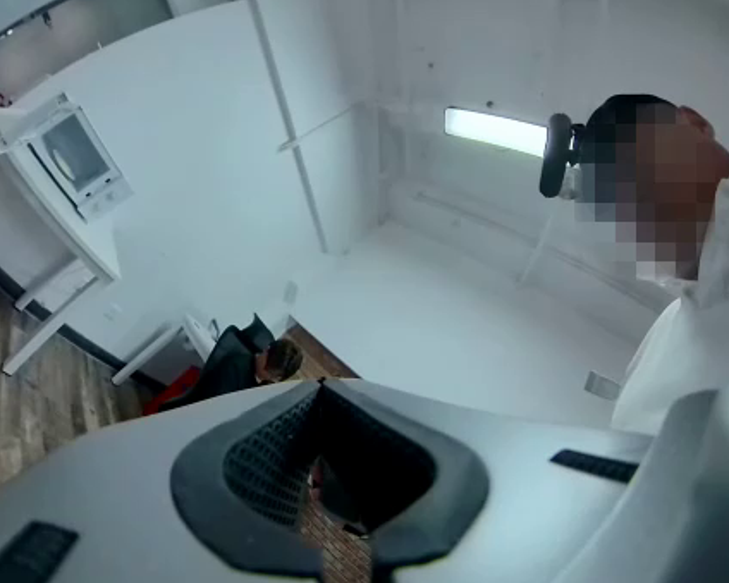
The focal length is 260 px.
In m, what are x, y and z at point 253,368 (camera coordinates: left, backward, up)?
(0.598, -1.354, -0.445)

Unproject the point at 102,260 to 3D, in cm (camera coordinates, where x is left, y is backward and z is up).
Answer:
(99.4, -69.5, 8.0)

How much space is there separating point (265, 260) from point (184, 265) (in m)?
0.71

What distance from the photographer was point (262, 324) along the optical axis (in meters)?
1.59

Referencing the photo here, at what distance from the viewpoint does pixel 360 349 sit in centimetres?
226.3

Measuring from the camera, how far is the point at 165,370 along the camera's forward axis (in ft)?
6.00

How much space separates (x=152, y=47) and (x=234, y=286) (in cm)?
178.2

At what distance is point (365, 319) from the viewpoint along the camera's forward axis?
2414 millimetres

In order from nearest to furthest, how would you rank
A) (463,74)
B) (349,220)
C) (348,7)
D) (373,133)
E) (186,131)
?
(186,131), (348,7), (463,74), (373,133), (349,220)

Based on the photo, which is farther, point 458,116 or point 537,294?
point 537,294

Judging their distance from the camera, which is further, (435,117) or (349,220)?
(349,220)

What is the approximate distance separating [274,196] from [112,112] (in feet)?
4.07

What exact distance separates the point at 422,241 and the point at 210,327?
231.3 cm

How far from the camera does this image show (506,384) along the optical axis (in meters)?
1.99

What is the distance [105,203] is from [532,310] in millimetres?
3105

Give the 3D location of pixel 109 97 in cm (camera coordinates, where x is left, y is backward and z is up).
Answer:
(123.7, -67.5, 92.2)

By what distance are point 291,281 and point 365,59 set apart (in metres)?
2.17

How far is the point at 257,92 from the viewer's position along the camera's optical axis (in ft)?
4.16

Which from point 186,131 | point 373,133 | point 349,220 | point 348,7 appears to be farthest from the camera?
point 349,220

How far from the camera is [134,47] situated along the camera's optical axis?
61.9 centimetres

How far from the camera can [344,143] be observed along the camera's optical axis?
203.6 cm

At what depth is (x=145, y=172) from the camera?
3.412 ft

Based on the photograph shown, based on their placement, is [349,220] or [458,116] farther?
[349,220]
